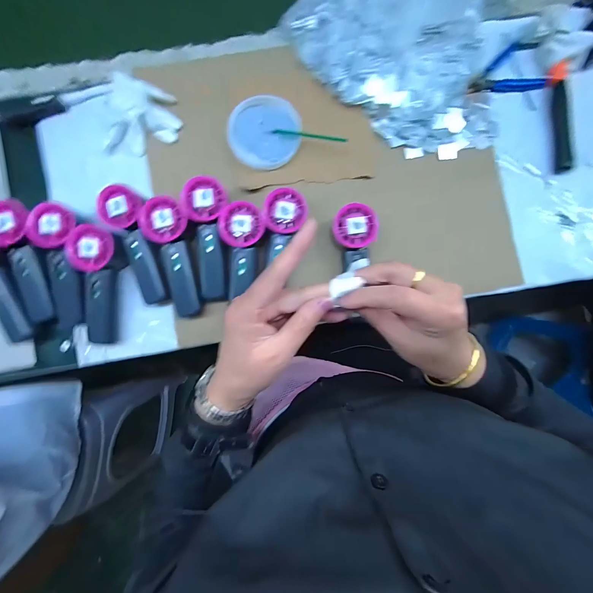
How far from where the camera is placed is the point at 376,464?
0.701 feet

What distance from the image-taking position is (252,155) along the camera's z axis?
41.2 centimetres

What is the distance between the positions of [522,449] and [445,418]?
0.166 ft

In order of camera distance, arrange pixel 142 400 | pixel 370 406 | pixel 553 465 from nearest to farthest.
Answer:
pixel 553 465 → pixel 370 406 → pixel 142 400

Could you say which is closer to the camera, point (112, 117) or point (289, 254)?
point (289, 254)

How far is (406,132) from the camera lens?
0.424 metres

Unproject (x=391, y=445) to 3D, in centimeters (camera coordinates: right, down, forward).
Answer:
(7.5, 11.7, 22.5)

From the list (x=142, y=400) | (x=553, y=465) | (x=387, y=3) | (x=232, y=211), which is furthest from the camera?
(x=142, y=400)

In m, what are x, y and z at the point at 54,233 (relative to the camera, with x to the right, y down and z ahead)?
(-0.306, -0.080, 0.361)

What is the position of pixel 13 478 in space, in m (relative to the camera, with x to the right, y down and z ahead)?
(-0.494, 0.318, 0.498)

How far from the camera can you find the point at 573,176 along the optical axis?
430mm

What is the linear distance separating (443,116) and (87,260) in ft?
1.768

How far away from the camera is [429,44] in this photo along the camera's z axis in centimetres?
39.8

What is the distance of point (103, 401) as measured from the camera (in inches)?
31.20

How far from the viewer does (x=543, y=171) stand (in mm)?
432

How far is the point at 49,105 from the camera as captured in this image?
0.410 metres

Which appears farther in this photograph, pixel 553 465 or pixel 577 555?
pixel 553 465

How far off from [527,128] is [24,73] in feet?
2.473

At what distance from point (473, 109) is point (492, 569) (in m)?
0.526

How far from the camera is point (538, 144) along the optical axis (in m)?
0.435

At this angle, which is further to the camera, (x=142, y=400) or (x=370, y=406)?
(x=142, y=400)

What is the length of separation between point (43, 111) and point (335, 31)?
43.6 cm

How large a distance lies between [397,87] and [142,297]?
458 mm
